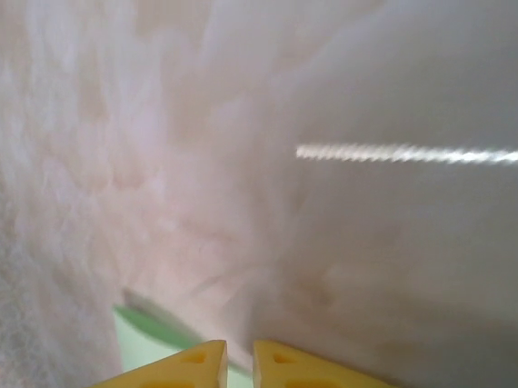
Q1. tcp to the green paper near (149, 338) along the approach axis, how far
(Unit: centimetres)
A1. 2.3 cm.

Q2. Looking at the image, does the green paper near (149, 338) sit to the right of the end effector?
A2. No.

